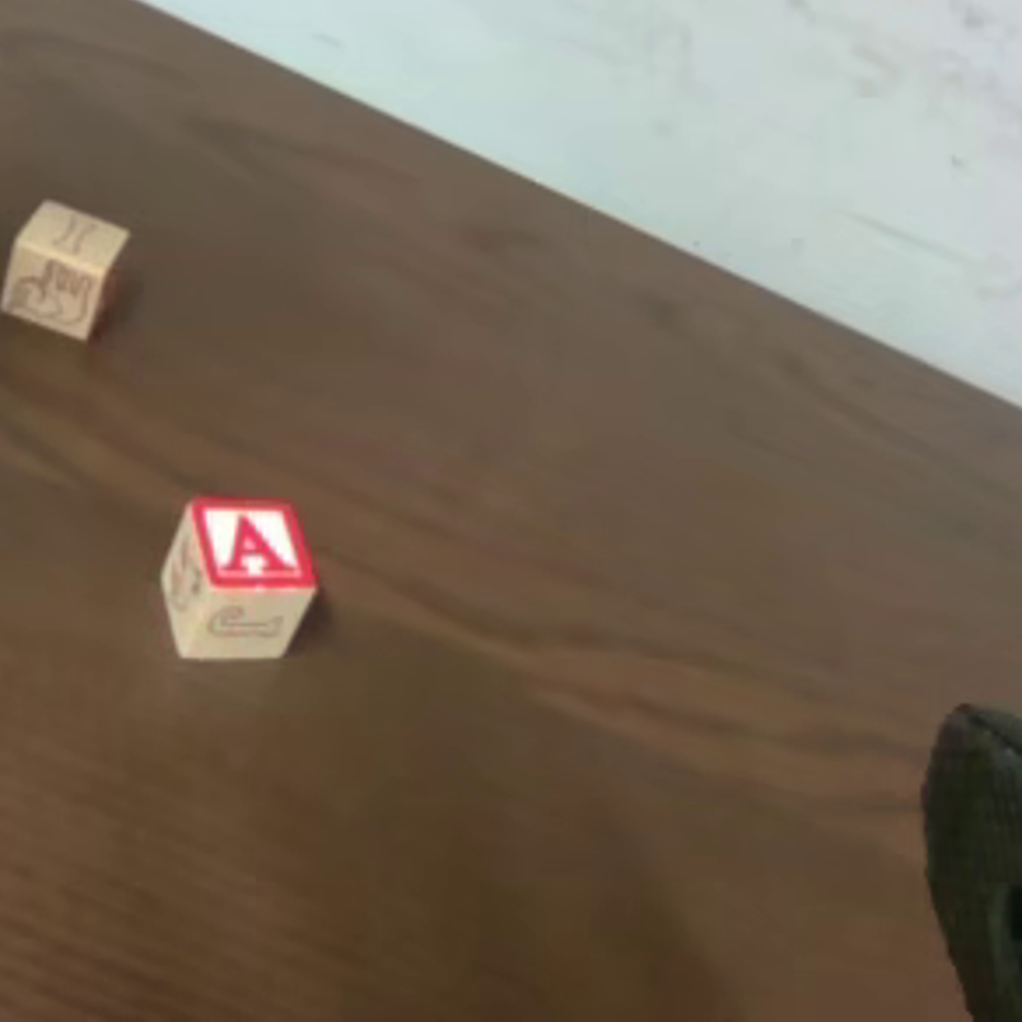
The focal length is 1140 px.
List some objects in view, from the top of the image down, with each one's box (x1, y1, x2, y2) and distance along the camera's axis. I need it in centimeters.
- wooden letter block: [0, 203, 130, 340]; 36.1 cm
- wooden letter block: [161, 497, 318, 658]; 28.4 cm

